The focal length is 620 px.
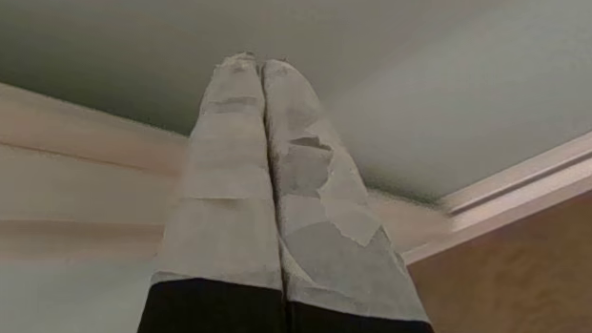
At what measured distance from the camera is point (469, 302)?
2.777ft

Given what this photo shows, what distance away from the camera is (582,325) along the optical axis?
0.81 m

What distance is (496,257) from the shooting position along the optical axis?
2.770 ft

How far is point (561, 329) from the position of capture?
816 millimetres

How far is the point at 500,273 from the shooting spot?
2.762ft
